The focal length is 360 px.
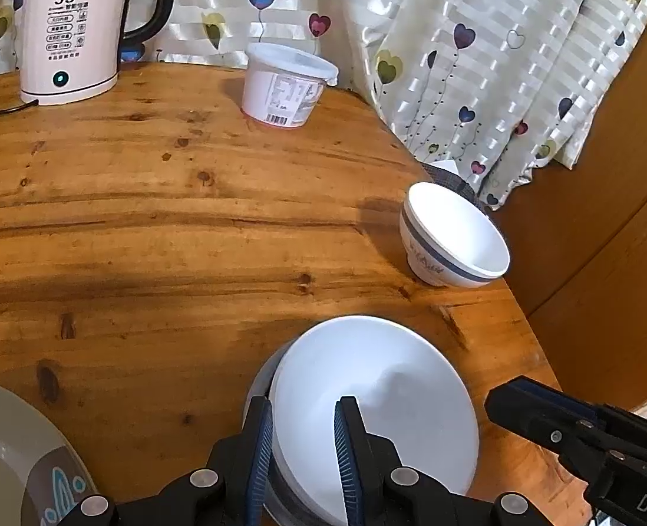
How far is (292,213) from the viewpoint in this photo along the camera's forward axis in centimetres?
32.4

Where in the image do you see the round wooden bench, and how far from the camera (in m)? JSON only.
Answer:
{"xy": [126, 245], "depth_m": 0.236}

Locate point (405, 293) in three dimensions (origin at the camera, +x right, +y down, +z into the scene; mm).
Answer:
(72, 25, 310)

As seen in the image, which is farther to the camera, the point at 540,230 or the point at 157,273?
the point at 540,230

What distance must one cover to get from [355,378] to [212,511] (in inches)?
4.38

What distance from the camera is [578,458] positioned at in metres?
0.096

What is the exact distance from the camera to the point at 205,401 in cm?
18.6

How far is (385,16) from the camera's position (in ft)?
1.672

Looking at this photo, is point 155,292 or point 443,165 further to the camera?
point 443,165

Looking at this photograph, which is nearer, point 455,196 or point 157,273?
point 157,273

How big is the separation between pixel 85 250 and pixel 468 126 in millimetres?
947

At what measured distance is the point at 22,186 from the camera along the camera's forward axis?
233mm

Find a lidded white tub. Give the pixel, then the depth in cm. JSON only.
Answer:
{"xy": [286, 86], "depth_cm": 38.8}

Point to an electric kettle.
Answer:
[73, 39]

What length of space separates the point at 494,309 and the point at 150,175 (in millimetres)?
361

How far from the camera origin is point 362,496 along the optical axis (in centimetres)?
6.8

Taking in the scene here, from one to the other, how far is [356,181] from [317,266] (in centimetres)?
16.0

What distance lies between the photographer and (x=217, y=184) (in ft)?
1.041

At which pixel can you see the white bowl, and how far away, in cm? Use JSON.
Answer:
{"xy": [362, 381], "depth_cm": 16.8}

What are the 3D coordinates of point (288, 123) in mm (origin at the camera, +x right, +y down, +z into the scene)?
(-42, -177, 434)

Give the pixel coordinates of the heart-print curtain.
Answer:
(480, 9)

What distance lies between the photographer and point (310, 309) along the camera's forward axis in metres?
0.258
